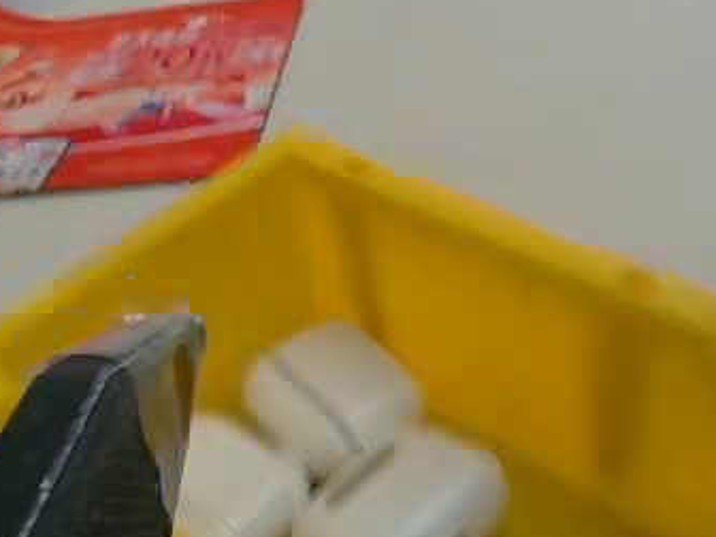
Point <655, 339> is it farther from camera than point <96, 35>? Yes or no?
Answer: no
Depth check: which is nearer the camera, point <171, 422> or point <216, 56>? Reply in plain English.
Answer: Pretty sure it's point <171, 422>.
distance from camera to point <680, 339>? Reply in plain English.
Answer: Roughly 172mm from the viewpoint.
